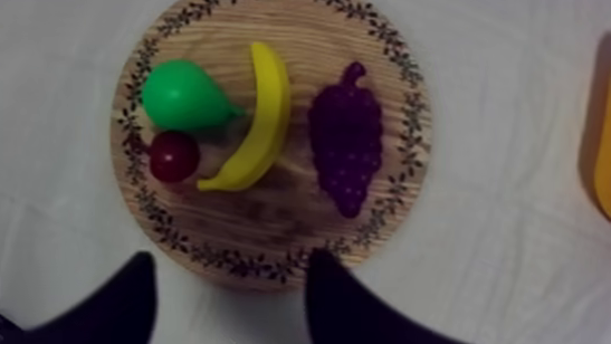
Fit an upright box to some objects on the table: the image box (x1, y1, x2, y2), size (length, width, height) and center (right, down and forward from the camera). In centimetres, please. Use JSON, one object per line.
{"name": "yellow object", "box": [198, 42, 290, 191], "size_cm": [14.0, 5.8, 3.7], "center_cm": [-4.3, -4.3, 38.4]}

